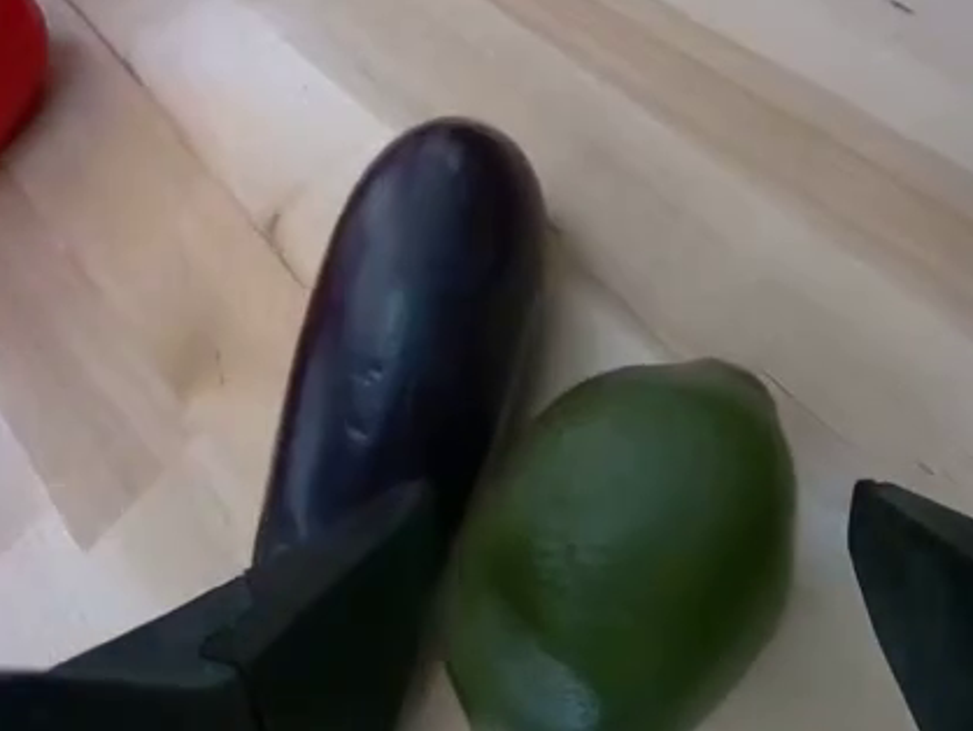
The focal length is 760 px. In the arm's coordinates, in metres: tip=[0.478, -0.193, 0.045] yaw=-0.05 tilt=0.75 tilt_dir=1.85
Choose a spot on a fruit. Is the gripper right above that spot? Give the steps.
Fruit: at (618, 564)
Going straight down, the gripper lands at: (646, 510)
Error right in the image ≈ -0.004 m
Error up in the image ≈ -0.008 m
Image right, in the arm's axes = (cos(yaw), sin(yaw)) = (cos(-0.05), sin(-0.05)) = (0.999, -0.050)
Image up, in the arm's axes = (-sin(yaw), cos(yaw)) = (0.050, 0.999)
Move = error right × image right + error up × image up = -0.004 × (0.999, -0.050) + (-0.008) × (0.050, 0.999) = (-0.004, -0.008) m
New position = tip + move = (0.478, -0.193) + (-0.004, -0.008) = (0.474, -0.201) m
Distance to move = √((-0.004)² + (-0.008)²) = 0.009 m
Lined up (within 0.02 m)? 0.009 < 0.02, so yes
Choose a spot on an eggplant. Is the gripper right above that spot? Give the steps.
Eggplant: at (396, 341)
Going straight down, the gripper lands at: (646, 510)
Error right in the image ≈ -0.048 m
Error up in the image ≈ 0.035 m
Image right, in the arm's axes = (cos(yaw), sin(yaw)) = (cos(-0.05), sin(-0.05)) = (0.999, -0.050)
Image up, in the arm's axes = (-sin(yaw), cos(yaw)) = (0.050, 0.999)
Move = error right × image right + error up × image up = -0.048 × (0.999, -0.050) + 0.035 × (0.050, 0.999) = (-0.046, 0.037) m
New position = tip + move = (0.478, -0.193) + (-0.046, 0.037) = (0.432, -0.156) m
Distance to move = √((-0.046)² + 0.037²) = 0.059 m
Lined up (within 0.02 m)? 0.059 ≥ 0.02, so no
